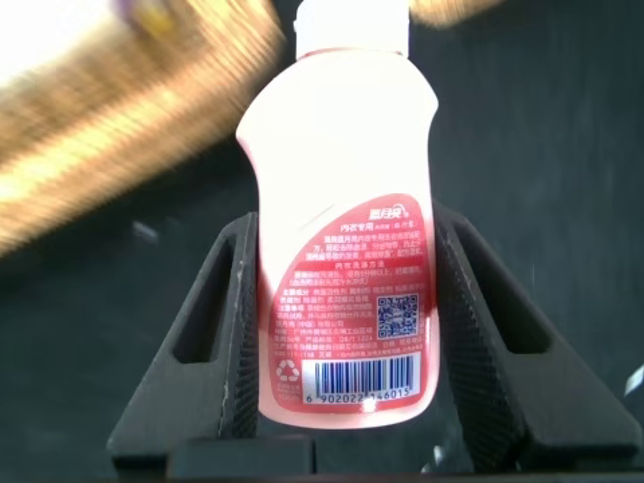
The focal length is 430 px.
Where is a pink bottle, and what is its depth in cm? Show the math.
Location: (333, 132)
Edge pixels: (260, 215), (430, 213)
Apparent span = √((430 − 260)² + (215 − 213)²) = 170 px
Physical span ≈ 4.1 cm
Depth = focal length × physical span / apparent span = 430 × 4.1 / 170 = 10.4 cm
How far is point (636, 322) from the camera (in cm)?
28.9
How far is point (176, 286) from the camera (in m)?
0.216
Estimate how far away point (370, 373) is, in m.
0.100
